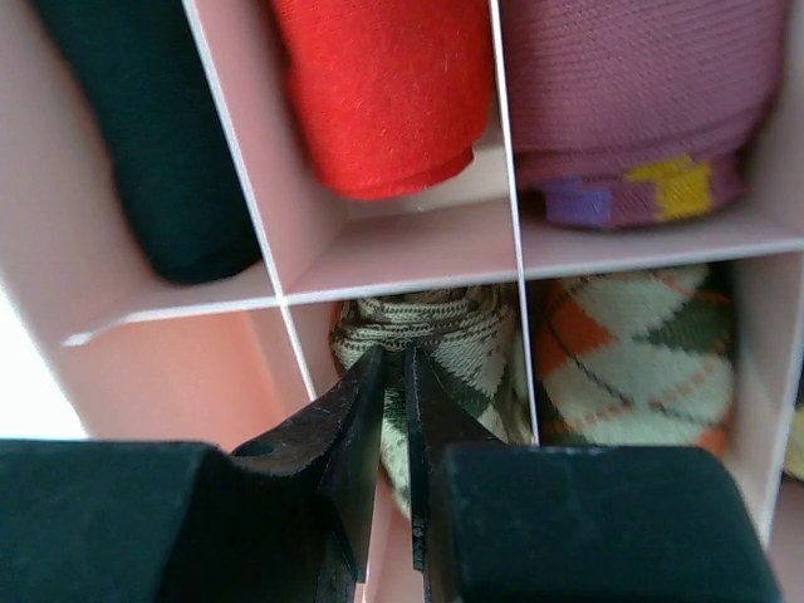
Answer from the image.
**How far am I from the red roll at pixel 392,76, measured at the fingertips?**
About 0.078 metres.

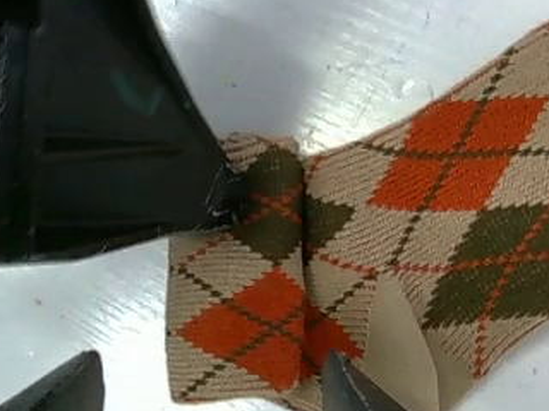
**How far am I from the sock, measured at the fingertips?**
About 0.091 metres.

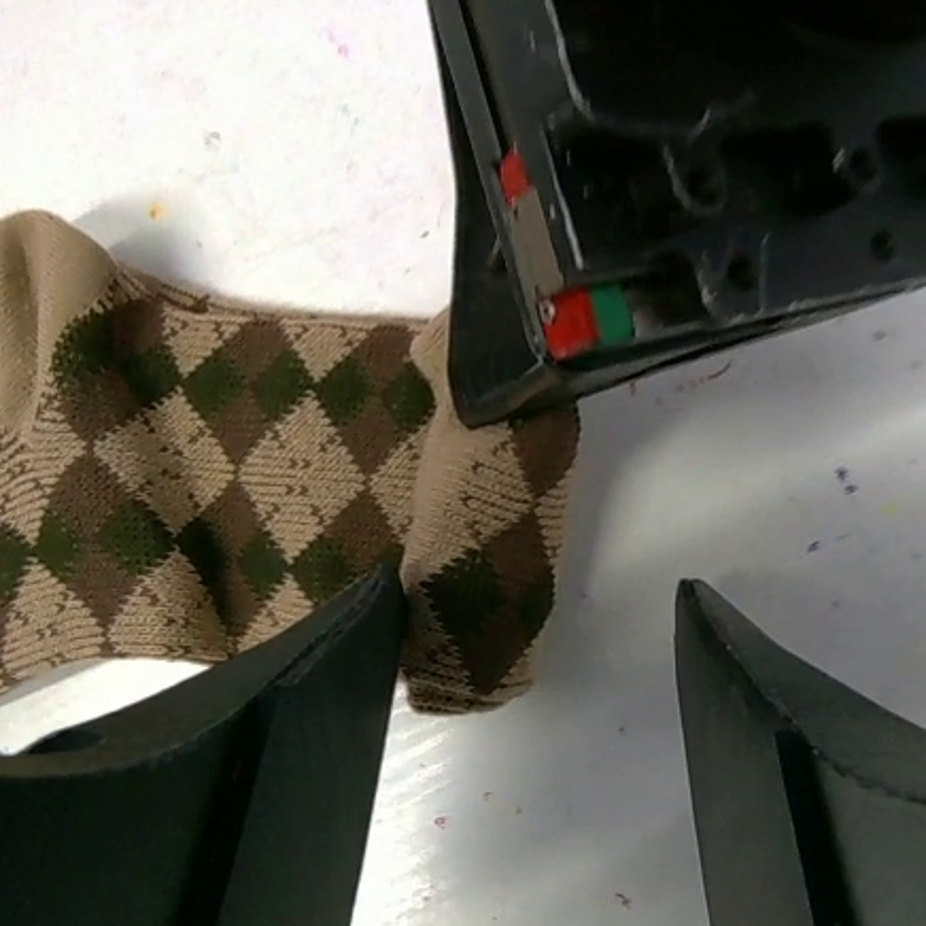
**How far am I from the tan argyle sock, measured at the fingertips?**
About 0.096 metres.

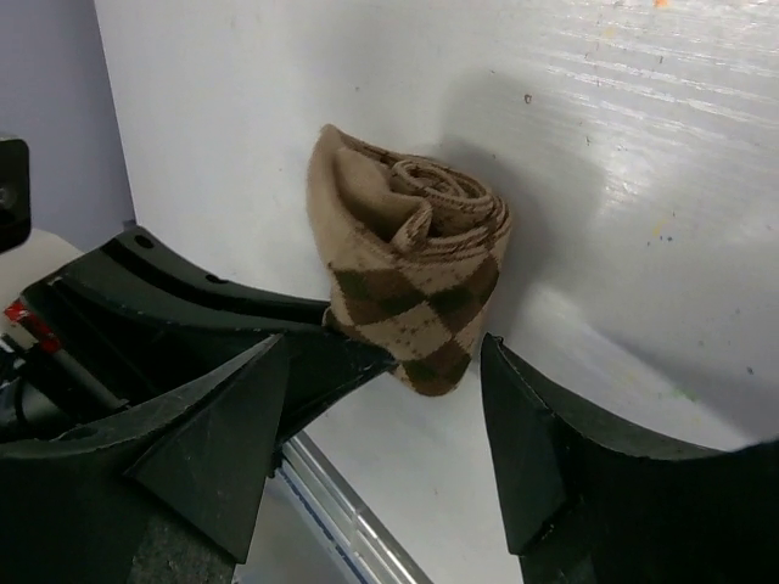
**How far am I from the tan sock, measured at the fingertips?**
About 0.037 metres.

